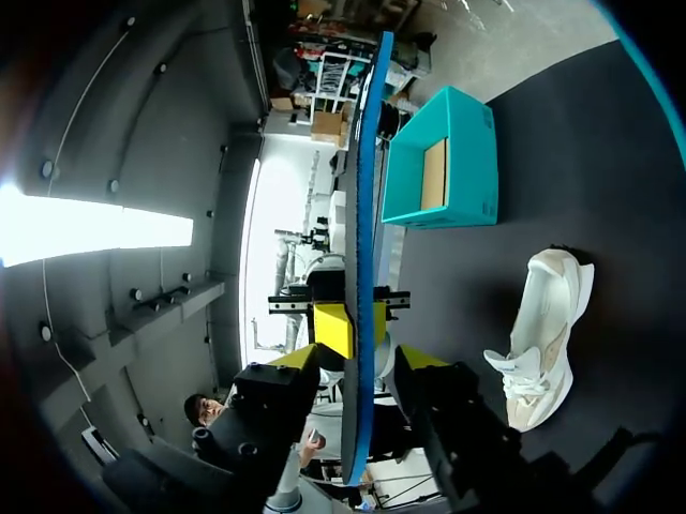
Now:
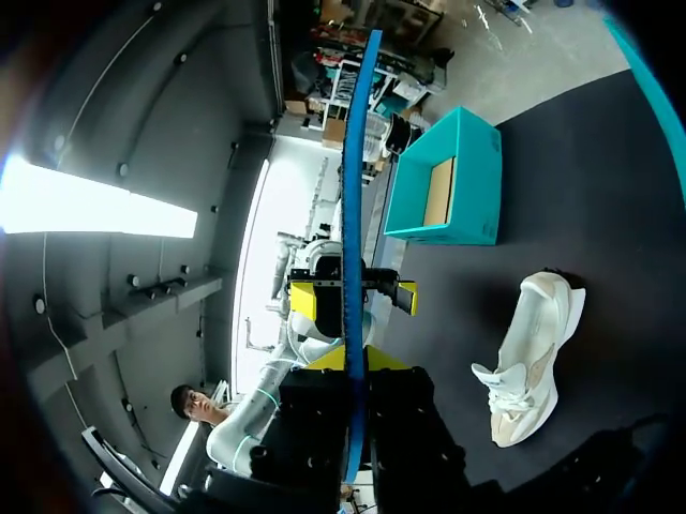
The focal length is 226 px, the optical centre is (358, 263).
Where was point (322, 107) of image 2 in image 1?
[308, 101]
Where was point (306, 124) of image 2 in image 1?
[293, 120]
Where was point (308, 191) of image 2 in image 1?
[301, 186]
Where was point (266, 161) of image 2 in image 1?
[257, 161]
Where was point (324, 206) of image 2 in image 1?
[319, 199]
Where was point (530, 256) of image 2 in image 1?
[532, 233]
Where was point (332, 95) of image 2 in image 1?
[317, 89]
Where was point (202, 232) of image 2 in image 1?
[199, 239]
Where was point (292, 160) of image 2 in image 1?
[283, 157]
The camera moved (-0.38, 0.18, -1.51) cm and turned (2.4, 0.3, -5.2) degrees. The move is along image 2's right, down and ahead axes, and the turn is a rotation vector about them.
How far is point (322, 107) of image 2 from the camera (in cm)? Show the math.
In image 1: (308, 101)
Lens distortion: too large to triangulate
Estimated depth ≈ 367.7 cm
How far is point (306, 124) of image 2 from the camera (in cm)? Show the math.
In image 1: (293, 120)
Lens distortion: too large to triangulate
Estimated depth ≈ 432.7 cm
